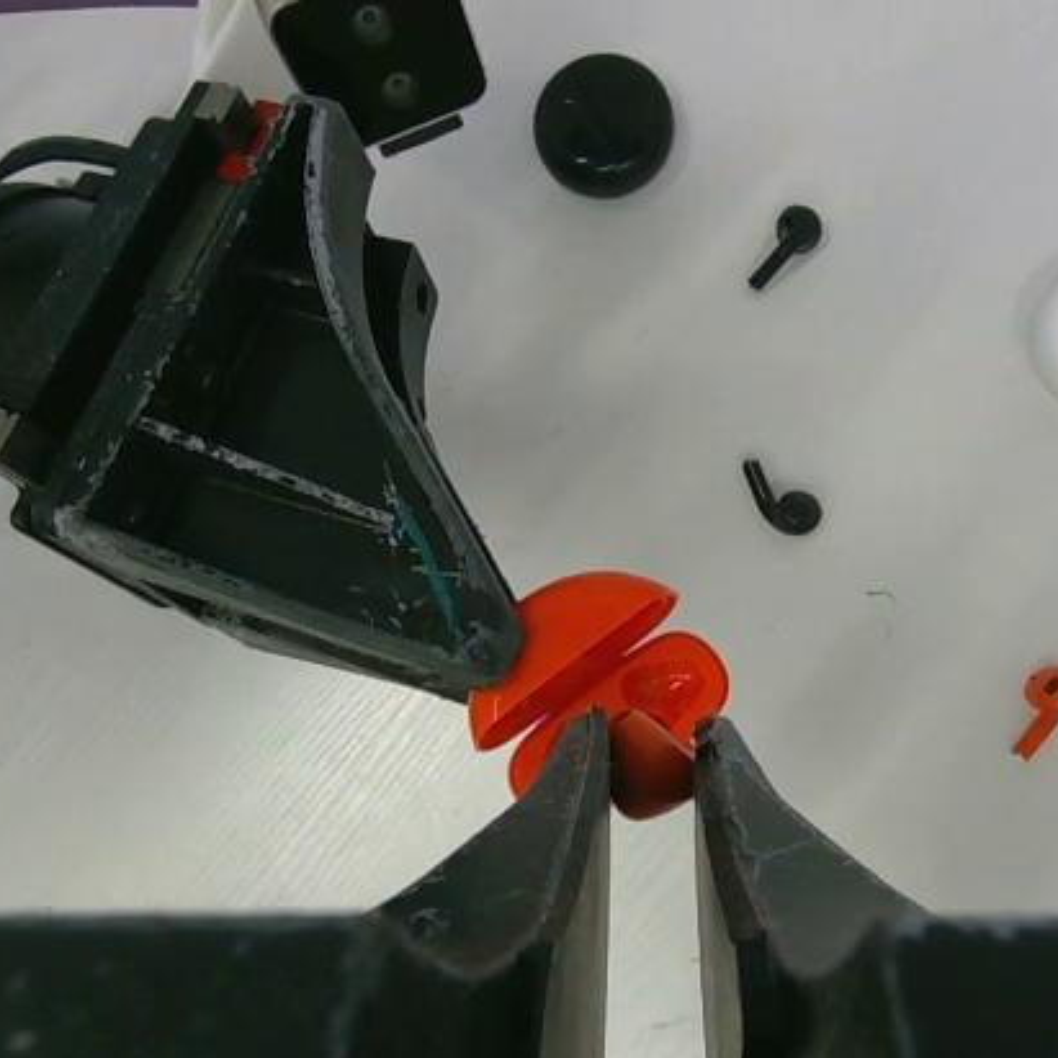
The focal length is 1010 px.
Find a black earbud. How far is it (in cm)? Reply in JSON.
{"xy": [799, 513], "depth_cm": 33.6}
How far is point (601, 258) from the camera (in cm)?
35.6
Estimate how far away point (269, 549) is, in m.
0.183
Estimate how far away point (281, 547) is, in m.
0.183
